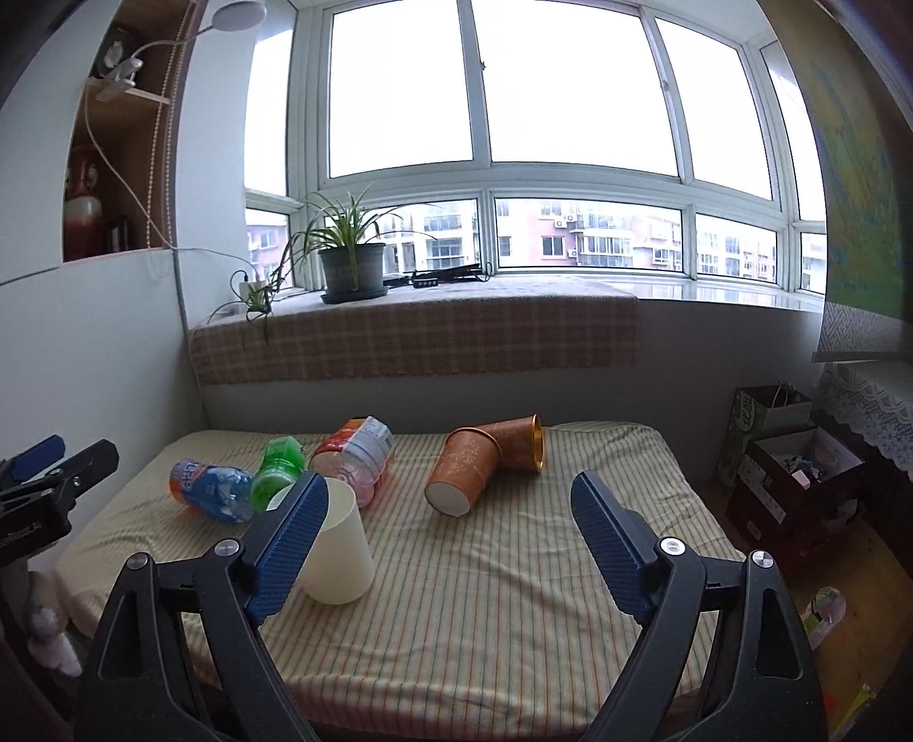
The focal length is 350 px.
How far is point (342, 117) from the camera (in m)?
1.09
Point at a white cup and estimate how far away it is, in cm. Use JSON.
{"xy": [337, 573], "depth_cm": 23.2}
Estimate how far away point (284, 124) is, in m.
1.01
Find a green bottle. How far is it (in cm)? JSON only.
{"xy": [280, 470], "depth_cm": 34.4}
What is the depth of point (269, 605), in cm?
6.3
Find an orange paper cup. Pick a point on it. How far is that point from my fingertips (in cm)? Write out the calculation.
Where the fingertips would meet: pixel (452, 476), depth ≈ 12.9 cm
Orange paper cup: pixel (471, 457), depth ≈ 36.3 cm
Ahead = object depth - fingertip depth = 36.3 - 12.9 = 23.4 cm
Right of the fingertips ≈ 2.1 cm
Down from the fingertips ≈ 4.5 cm
Total distance = sqrt(ahead^2 + right^2 + down^2) = sqrt(23.4^2 + 2.1^2 + 4.5^2) = 23.9 cm
